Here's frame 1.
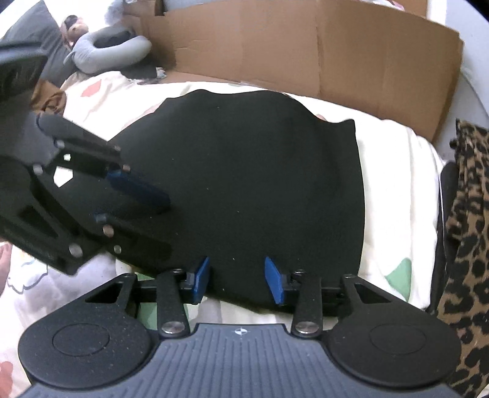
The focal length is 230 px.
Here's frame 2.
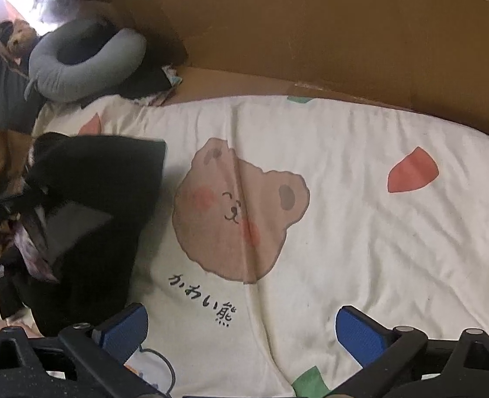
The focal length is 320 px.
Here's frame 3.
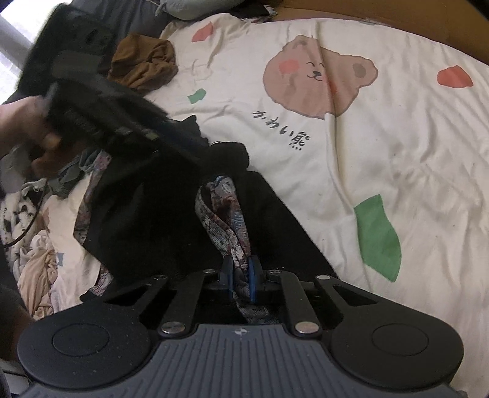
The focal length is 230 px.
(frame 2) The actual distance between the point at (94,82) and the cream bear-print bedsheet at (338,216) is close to 569 mm.
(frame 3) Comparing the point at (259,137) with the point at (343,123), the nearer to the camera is the point at (343,123).
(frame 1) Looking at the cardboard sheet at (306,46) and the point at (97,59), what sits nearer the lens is the cardboard sheet at (306,46).
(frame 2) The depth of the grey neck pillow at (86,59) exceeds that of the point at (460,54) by 341 mm.
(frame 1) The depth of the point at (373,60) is 259 mm.
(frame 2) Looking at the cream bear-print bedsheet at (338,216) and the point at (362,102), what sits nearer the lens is the cream bear-print bedsheet at (338,216).
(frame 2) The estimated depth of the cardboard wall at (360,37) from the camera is 398 mm.
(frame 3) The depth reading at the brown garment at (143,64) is 507 mm.
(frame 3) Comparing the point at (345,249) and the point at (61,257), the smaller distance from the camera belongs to the point at (345,249).
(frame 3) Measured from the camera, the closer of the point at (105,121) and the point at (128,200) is the point at (105,121).
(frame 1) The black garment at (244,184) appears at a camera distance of 209 mm.
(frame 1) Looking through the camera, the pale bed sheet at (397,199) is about 202 mm away.
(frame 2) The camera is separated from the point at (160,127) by 577 mm.
